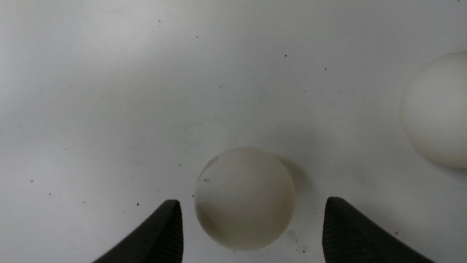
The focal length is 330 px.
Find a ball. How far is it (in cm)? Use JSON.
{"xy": [245, 190], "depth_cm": 12.2}
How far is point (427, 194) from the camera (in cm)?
14.4
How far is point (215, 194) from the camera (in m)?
0.124
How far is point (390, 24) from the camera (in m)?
0.142
